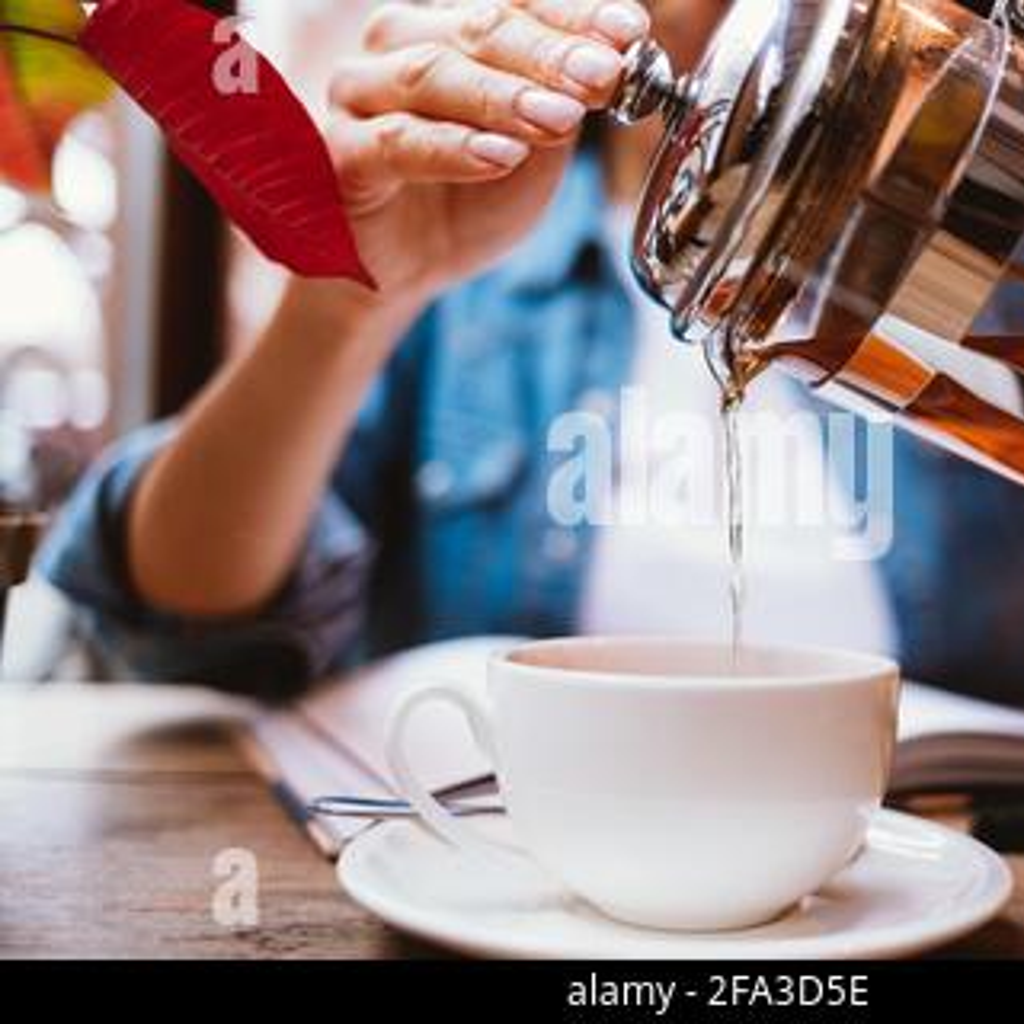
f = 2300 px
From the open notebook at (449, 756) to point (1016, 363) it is 0.215 m.
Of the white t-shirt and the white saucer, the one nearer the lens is the white saucer.
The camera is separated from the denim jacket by 1.075 m.
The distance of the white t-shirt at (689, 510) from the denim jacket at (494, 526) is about 0.096 m.
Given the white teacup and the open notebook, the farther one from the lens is the open notebook.
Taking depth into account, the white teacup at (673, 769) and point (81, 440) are 0.775 m apart.
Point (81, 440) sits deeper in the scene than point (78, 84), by 0.671 m.
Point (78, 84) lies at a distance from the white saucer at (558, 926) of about 0.227 m.
